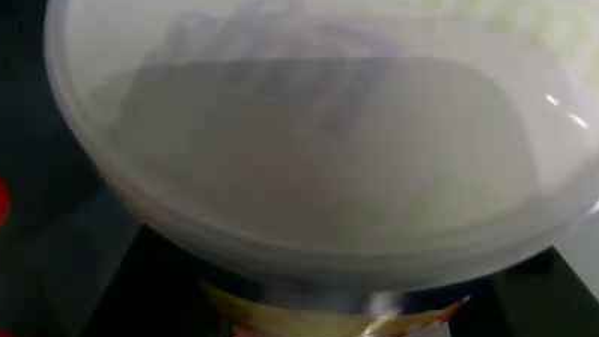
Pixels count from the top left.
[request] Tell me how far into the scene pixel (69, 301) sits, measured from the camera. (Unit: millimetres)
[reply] 307mm
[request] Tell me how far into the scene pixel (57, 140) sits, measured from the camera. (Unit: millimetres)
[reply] 366mm
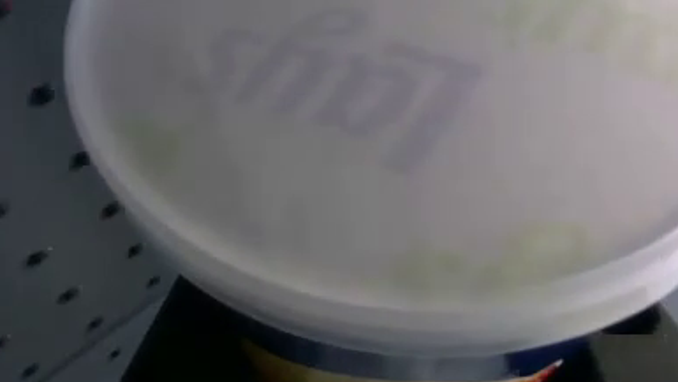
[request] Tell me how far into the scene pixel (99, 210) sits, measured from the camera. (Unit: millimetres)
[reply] 193mm
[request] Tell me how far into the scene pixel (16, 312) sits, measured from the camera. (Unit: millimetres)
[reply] 192mm
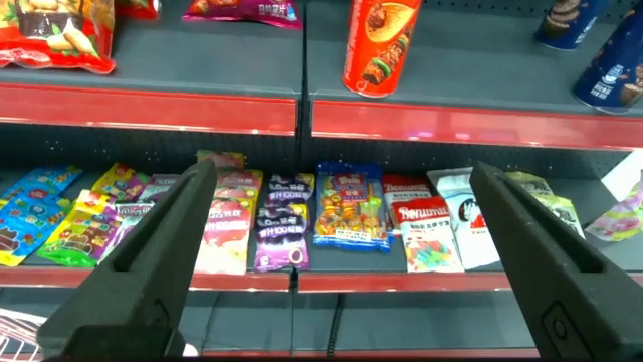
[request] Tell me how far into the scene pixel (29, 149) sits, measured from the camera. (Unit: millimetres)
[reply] 745mm
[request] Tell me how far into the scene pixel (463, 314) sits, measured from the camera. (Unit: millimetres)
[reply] 1038mm
